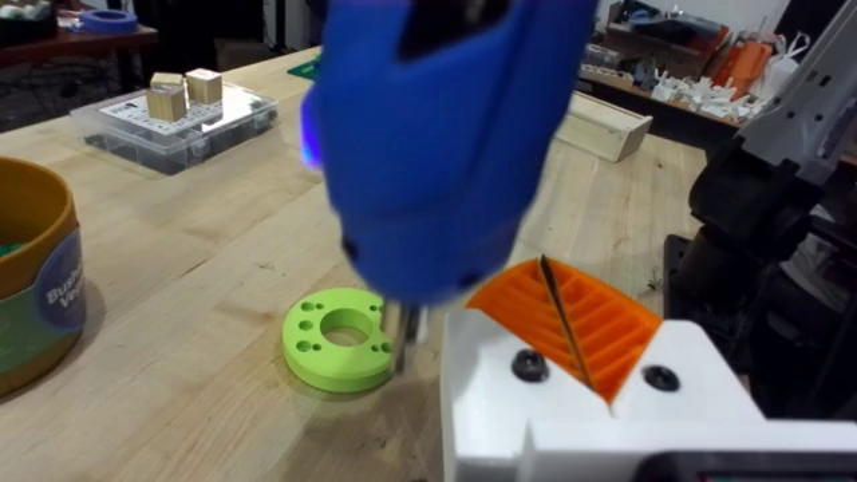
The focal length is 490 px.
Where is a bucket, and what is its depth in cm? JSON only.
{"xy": [32, 280], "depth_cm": 27.2}
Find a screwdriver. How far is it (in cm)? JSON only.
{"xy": [442, 134], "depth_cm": 7.2}
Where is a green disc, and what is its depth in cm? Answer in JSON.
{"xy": [339, 340], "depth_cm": 36.6}
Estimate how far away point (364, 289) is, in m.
0.422
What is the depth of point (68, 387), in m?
0.302
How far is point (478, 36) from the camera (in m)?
0.067
